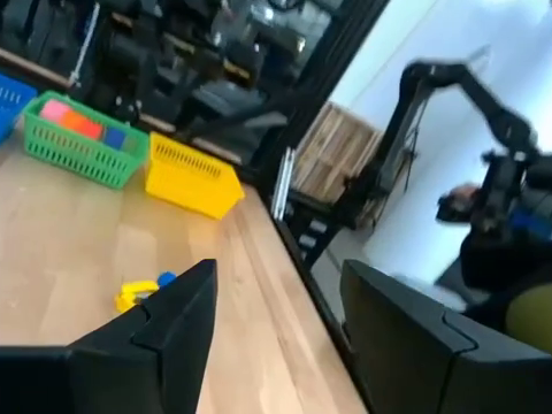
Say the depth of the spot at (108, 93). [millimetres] About 638 mm from the camera.
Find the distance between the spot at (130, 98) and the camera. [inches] Somewhere near 26.2 in.
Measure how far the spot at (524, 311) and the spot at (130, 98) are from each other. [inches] I get 27.3 in.
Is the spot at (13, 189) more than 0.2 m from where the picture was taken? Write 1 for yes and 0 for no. 1
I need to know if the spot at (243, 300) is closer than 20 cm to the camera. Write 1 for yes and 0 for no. 0
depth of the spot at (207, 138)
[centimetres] I'd say 81.6 cm.
